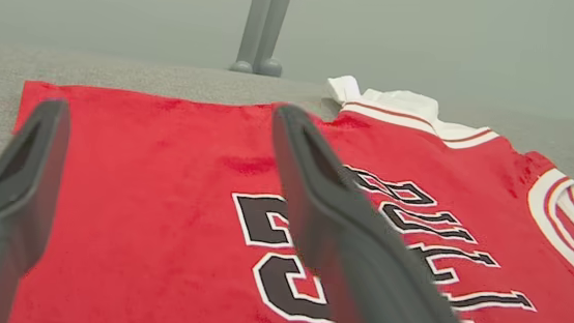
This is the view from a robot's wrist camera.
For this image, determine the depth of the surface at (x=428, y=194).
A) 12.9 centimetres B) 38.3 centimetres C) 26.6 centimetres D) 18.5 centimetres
B)
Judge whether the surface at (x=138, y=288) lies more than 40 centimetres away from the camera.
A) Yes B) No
B)
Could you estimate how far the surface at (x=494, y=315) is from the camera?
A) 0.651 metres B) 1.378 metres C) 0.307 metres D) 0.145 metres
C)
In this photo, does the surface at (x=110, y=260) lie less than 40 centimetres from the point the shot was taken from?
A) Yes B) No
A)
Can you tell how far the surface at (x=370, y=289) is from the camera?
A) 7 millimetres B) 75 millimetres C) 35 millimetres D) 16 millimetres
B)
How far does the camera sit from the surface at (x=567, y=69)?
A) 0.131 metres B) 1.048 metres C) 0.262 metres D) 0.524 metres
B)
